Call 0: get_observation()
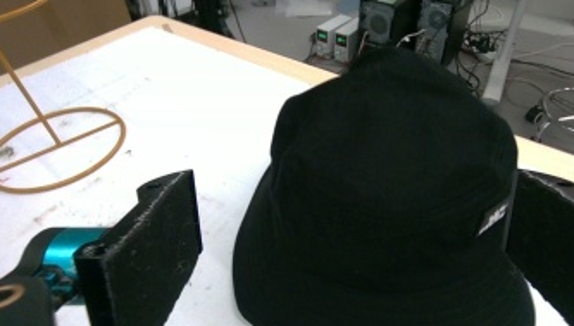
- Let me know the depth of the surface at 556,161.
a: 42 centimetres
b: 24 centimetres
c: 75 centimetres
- a
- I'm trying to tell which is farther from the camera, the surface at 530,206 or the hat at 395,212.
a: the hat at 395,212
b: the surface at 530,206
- a
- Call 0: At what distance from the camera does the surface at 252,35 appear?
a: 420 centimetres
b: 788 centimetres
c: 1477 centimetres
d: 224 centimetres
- d
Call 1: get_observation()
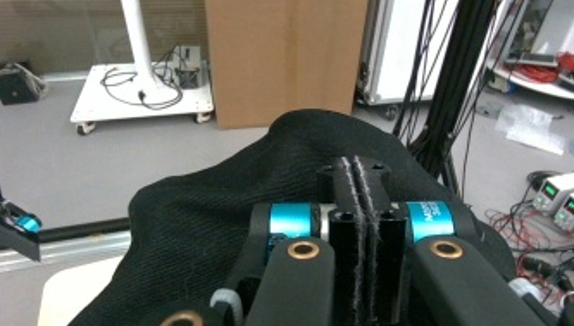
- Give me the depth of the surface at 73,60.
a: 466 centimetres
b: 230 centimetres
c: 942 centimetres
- b
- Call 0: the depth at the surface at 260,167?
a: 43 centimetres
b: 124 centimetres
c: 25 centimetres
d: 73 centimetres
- a
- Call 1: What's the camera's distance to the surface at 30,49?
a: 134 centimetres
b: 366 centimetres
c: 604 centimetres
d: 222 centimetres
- d
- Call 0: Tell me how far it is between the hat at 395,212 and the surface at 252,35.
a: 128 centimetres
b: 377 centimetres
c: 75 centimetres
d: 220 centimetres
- d
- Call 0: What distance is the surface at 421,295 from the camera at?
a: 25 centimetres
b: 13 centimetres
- a
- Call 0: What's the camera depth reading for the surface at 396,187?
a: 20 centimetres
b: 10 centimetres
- a
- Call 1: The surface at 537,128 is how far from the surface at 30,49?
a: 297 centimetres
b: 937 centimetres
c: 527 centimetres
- a
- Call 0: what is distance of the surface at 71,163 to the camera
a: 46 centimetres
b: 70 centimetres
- a
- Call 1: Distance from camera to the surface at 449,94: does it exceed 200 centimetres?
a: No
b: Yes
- a
